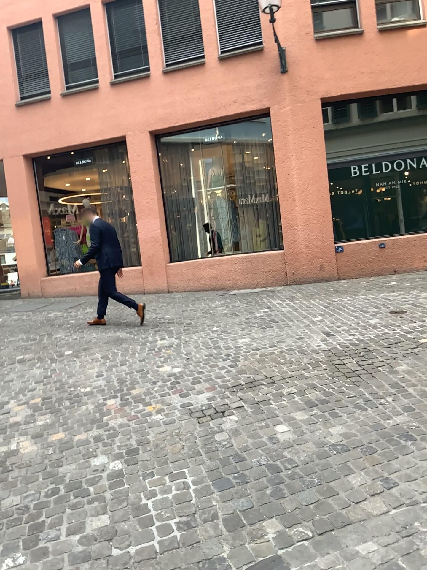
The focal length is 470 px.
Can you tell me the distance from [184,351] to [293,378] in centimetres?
142

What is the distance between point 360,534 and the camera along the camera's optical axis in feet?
6.76

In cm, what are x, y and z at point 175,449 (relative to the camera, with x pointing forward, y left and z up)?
(295, 23, -107)

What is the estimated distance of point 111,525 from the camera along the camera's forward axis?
90.0 inches

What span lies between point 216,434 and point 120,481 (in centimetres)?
71

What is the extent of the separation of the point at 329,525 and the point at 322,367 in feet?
6.68

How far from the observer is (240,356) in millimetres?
4656

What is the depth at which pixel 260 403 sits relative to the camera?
3506 millimetres

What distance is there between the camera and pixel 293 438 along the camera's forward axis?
2910 millimetres

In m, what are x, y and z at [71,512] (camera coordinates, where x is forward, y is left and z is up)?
(2.42, 0.73, -1.20)

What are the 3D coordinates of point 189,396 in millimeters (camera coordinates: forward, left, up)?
(3789, 189, -946)

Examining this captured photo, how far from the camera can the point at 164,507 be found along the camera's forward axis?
2.38 meters

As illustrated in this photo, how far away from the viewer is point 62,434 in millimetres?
3336

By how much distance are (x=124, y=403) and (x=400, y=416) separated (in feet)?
6.76

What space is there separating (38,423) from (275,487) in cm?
200

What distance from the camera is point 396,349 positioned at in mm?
4359

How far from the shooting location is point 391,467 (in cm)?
250
